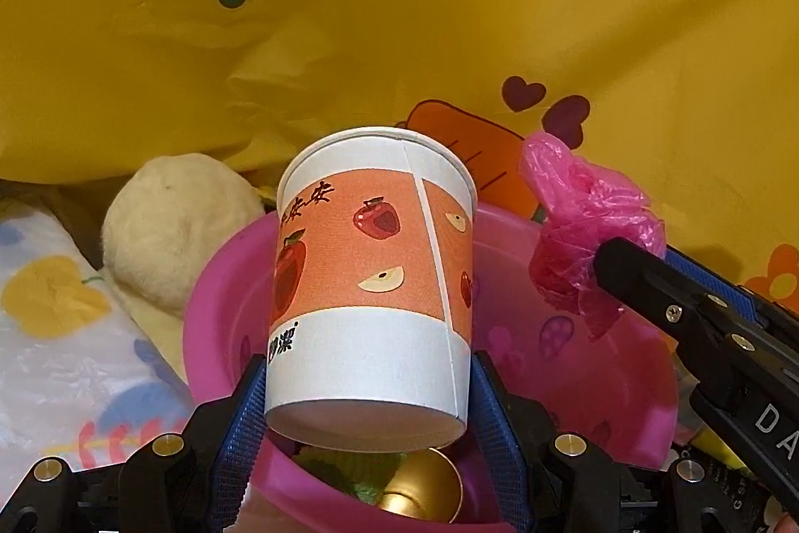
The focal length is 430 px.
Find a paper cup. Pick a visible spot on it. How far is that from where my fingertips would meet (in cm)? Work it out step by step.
Where the fingertips would meet: pixel (368, 370), depth ~ 13.1 cm
Paper cup: pixel (373, 271), depth ~ 10.3 cm
Forward = object depth - fingertip depth = 10.3 - 13.1 = -2.8 cm
Right of the fingertips ~ 0.1 cm
Down from the fingertips ~ -3.2 cm
Distance = sqrt(forward**2 + right**2 + down**2) = sqrt((-2.8)**2 + 0.1**2 + (-3.2)**2) = 4.3 cm
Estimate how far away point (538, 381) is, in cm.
28.4
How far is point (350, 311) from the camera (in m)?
0.098
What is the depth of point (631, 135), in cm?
30.1
